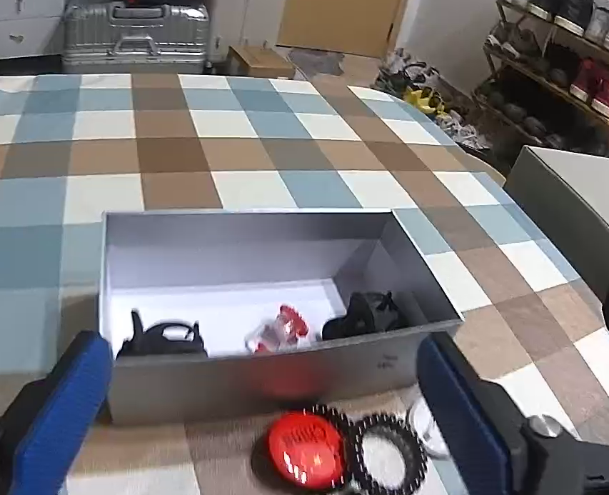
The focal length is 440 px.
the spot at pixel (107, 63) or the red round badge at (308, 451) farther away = spot at pixel (107, 63)
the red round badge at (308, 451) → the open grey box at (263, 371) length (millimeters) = 51
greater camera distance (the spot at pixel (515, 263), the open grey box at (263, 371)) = spot at pixel (515, 263)
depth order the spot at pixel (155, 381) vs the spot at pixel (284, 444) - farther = spot at pixel (284, 444)
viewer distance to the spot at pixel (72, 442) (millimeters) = 78
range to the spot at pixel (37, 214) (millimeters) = 291
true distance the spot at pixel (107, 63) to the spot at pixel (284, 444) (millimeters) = 1351
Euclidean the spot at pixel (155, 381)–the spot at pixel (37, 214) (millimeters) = 200
